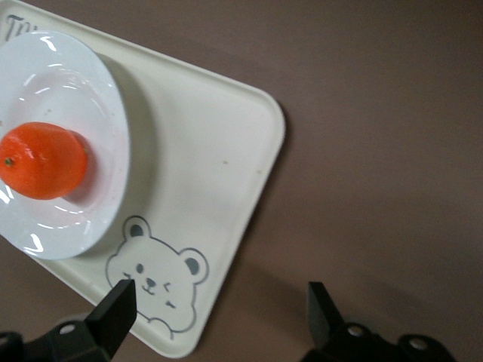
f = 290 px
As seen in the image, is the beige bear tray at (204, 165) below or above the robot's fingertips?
In the image, the beige bear tray at (204, 165) is above the robot's fingertips.
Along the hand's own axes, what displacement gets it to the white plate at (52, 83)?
Move 19.2 centimeters to the left, 14.8 centimeters up and 16.6 centimeters forward.
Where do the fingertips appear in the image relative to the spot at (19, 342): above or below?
In the image, the fingertips are above the spot at (19, 342).
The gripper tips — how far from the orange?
roughly 20.9 centimeters
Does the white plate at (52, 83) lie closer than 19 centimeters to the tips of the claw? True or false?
false
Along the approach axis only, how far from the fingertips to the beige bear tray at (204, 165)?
The beige bear tray is 10.8 centimeters ahead.
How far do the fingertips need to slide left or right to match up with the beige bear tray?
Estimate: 2.4 centimeters to the left.
